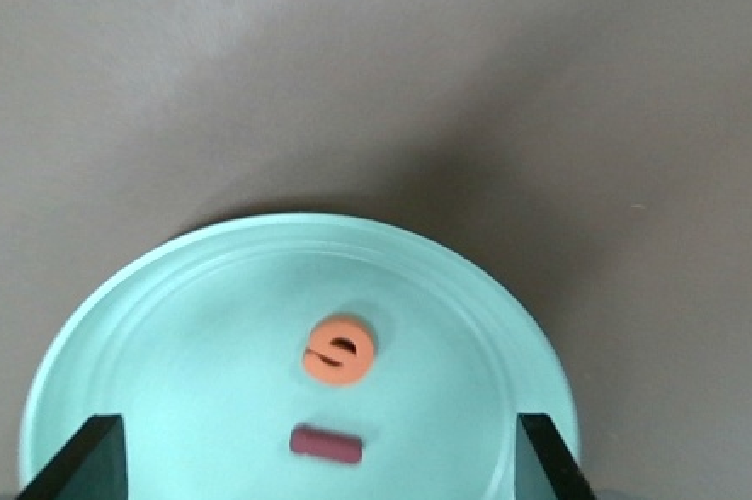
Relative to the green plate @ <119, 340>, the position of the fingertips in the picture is lower.
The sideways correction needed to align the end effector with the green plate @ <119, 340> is 77 mm to the left.
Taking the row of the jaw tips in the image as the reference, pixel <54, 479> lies below it.
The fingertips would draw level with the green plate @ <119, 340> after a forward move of 71 mm.
